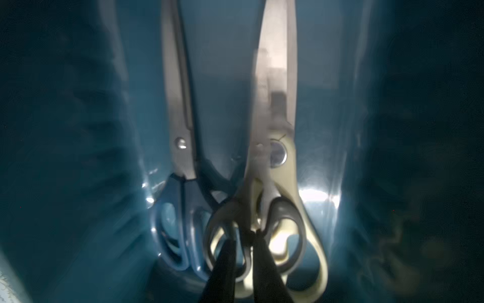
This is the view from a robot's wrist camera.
distance from fingertips to the storage box at 220,91?
[1] 83 mm
[2] 179 mm
1
